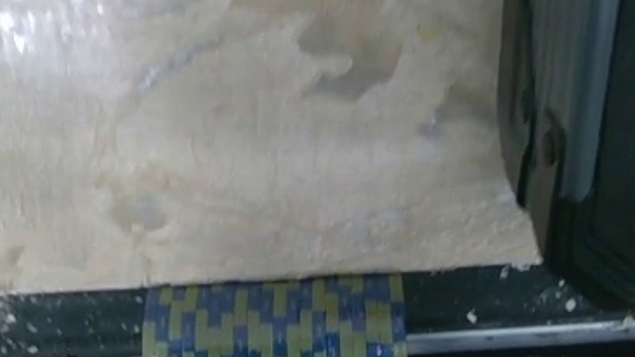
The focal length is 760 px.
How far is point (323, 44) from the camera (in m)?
0.160
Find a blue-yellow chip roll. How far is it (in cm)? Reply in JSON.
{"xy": [274, 345], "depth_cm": 19.0}
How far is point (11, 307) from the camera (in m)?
0.206
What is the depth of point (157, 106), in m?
0.168
